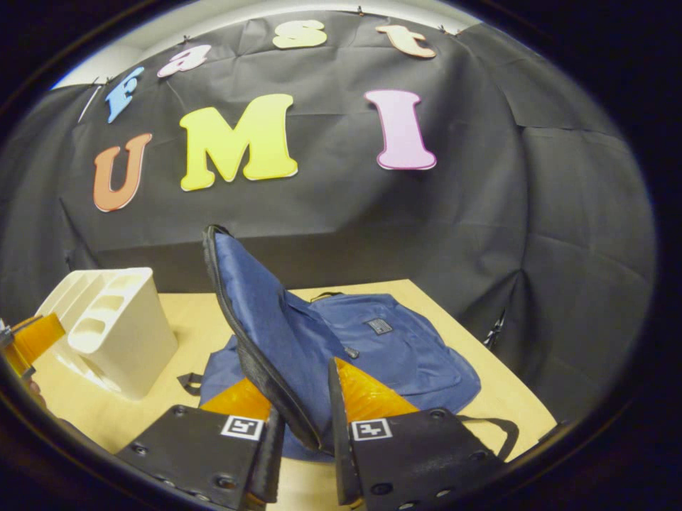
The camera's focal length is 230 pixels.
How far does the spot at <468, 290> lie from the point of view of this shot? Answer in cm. 68.2 cm
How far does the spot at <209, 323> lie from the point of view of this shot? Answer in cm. 45.8 cm
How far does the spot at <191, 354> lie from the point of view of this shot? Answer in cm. 33.4 cm
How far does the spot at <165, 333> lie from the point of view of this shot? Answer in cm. 31.2 cm
